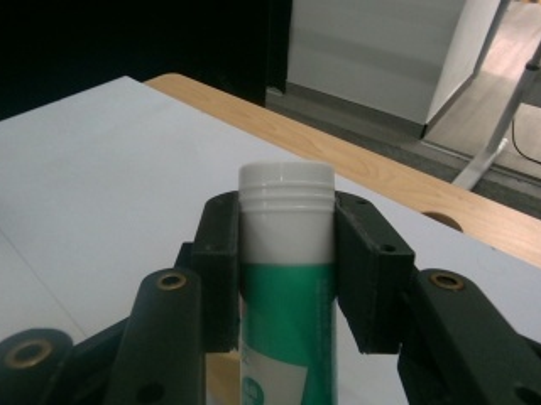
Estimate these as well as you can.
The picture puts the surface at x=4, y=171 at a depth of 0.4 m.
The distance between the lens and the surface at x=315, y=103 is 2.0 m.
The depth of the surface at x=262, y=145 is 0.5 m.
